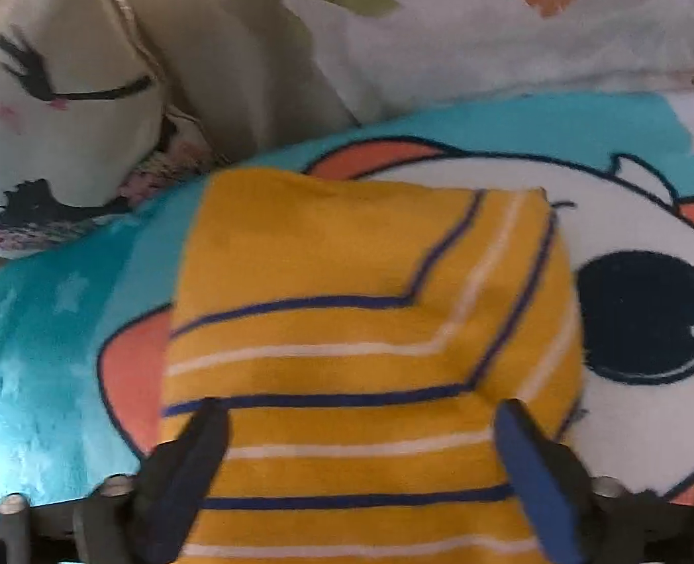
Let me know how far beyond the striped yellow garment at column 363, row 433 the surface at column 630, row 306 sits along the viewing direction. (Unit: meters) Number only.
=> 0.046
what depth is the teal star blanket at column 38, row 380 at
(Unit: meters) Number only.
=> 0.300
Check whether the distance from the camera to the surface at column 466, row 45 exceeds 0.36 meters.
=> no
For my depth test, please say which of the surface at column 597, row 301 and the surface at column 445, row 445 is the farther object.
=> surface at column 597, row 301
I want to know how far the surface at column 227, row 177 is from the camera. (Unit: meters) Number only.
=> 0.269
